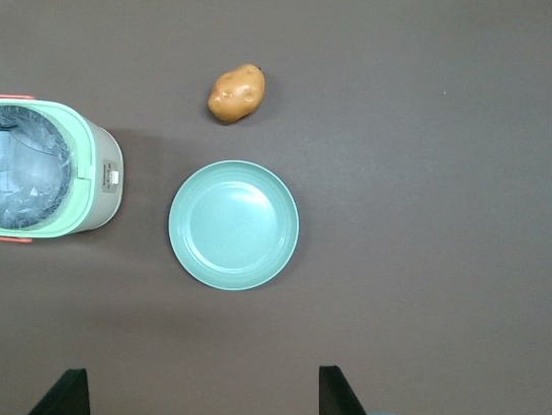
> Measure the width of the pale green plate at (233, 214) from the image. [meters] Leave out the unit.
0.197
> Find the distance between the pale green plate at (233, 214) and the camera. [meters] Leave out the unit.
0.611
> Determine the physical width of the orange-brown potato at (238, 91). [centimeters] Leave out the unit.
8.9
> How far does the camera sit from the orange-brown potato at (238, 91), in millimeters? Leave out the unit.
553
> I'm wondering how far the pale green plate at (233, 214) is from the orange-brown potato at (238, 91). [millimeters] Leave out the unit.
182
